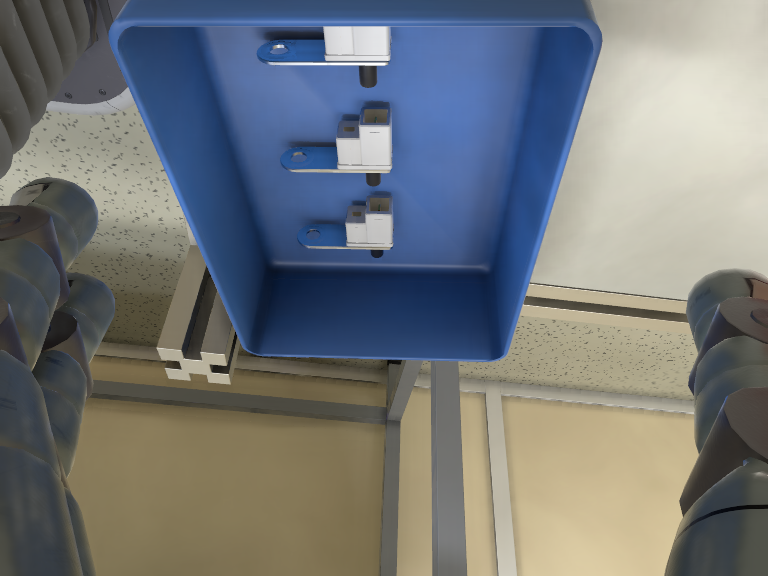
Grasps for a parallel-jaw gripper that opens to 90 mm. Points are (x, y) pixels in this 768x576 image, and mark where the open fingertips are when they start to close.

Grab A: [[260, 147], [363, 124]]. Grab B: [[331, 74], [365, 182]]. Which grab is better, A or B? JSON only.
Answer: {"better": "B", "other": "finger_hits_object"}

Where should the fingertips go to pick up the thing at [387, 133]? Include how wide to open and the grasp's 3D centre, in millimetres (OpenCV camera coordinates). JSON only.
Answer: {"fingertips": [[349, 69], [359, 180]], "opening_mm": 51, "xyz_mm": [-11, -60, 214]}

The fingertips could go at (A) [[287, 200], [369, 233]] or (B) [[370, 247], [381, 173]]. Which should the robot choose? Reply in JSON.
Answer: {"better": "B", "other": "finger_hits_object"}

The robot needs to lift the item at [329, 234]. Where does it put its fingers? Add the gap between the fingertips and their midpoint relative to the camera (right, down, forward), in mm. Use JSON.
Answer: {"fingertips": [[293, 201], [447, 204]], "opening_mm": 68, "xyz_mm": [-6, -37, 245]}

